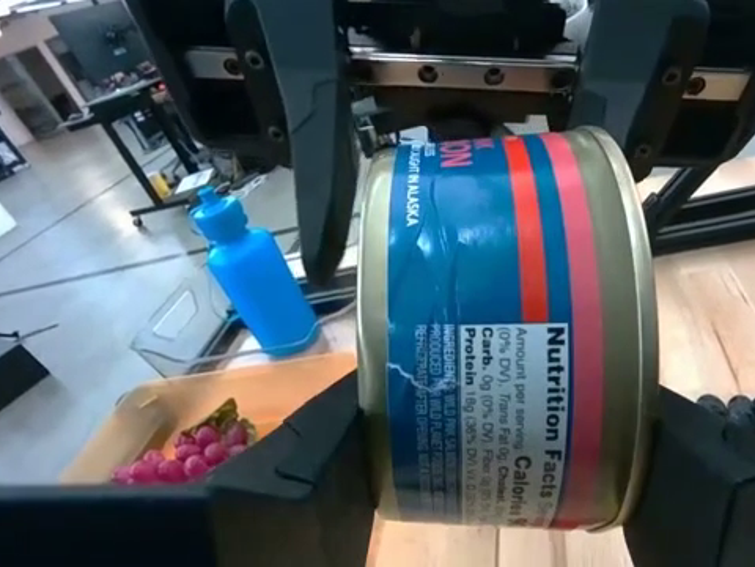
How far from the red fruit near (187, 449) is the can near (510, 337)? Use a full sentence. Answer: The actual distance between the can near (510, 337) and the red fruit near (187, 449) is close to 445 millimetres.
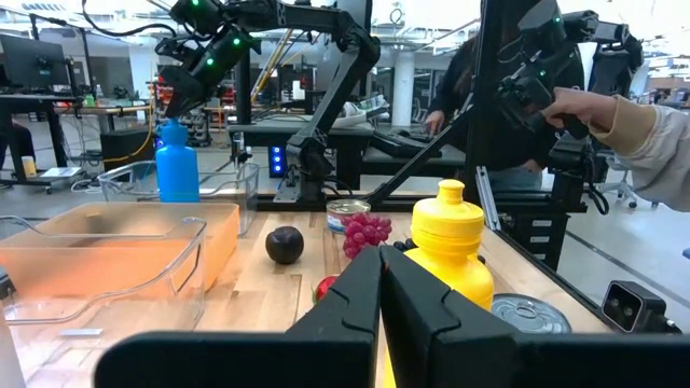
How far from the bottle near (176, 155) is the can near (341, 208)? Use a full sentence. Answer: The actual distance between the can near (341, 208) and the bottle near (176, 155) is close to 326 millimetres.
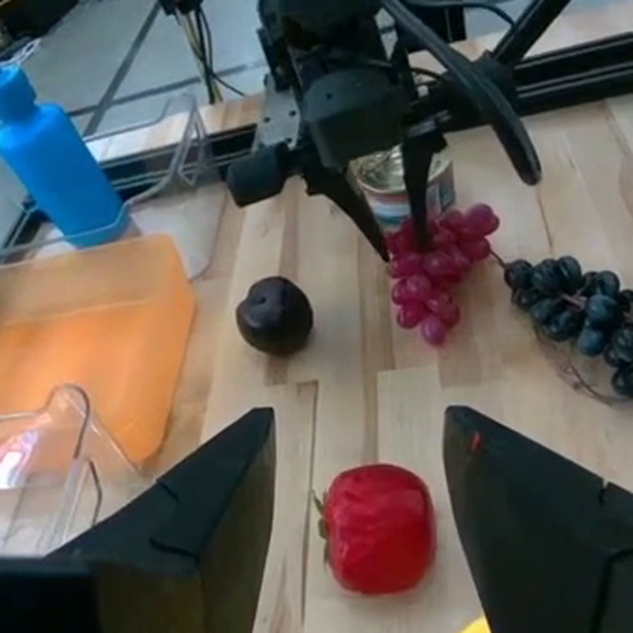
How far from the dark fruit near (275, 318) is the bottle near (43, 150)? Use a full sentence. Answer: The actual distance between the bottle near (43, 150) and the dark fruit near (275, 318) is close to 294 millimetres.
